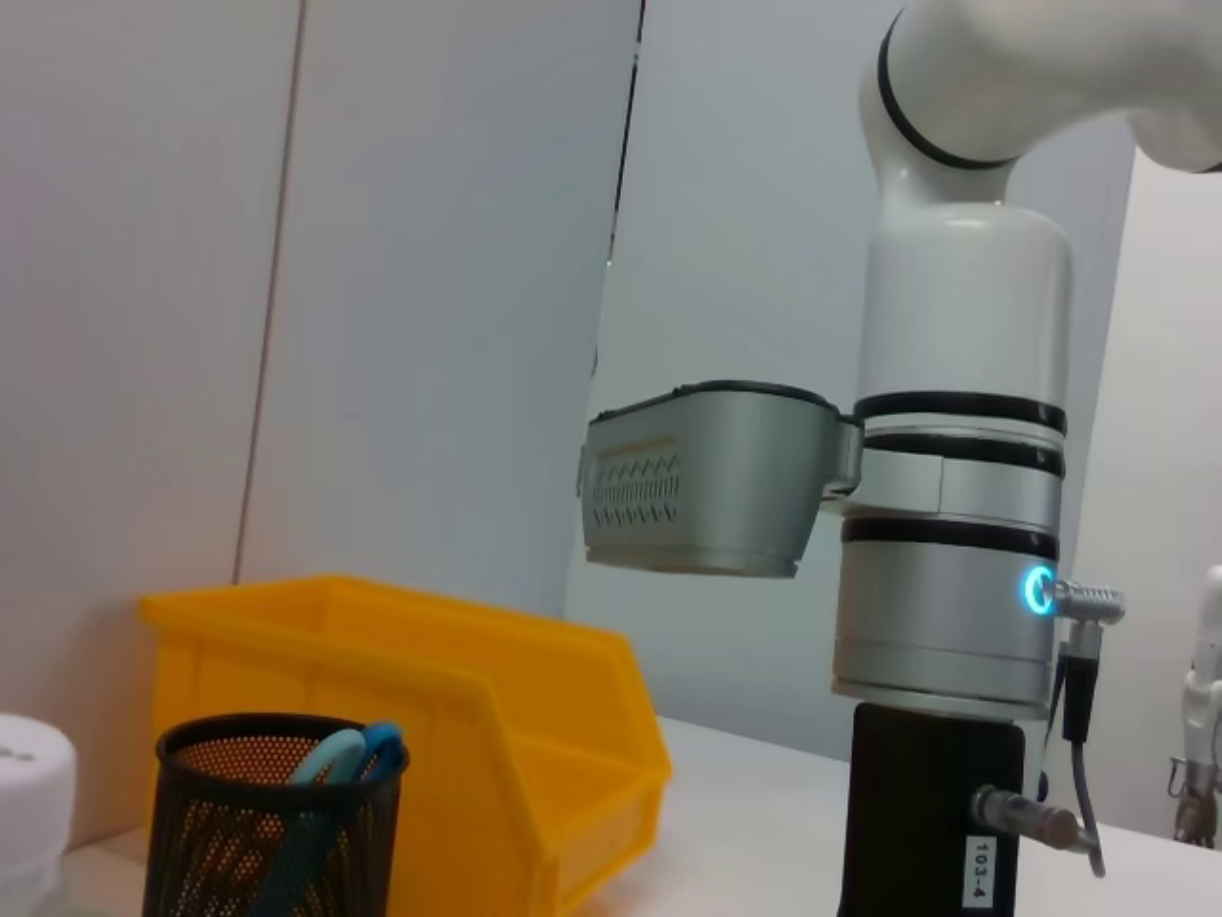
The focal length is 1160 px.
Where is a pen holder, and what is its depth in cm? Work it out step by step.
Location: (277, 824)
Endpoints: (151, 814), (396, 814)
Size in the image = 396 − 151 = 245 px
True size ≈ 7.7 cm
Distance = focal length × true size / size in the image = 1160 × 7.7 / 245 = 36.5 cm
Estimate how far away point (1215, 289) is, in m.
2.438
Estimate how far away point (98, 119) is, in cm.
49.4
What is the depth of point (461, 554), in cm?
82.2
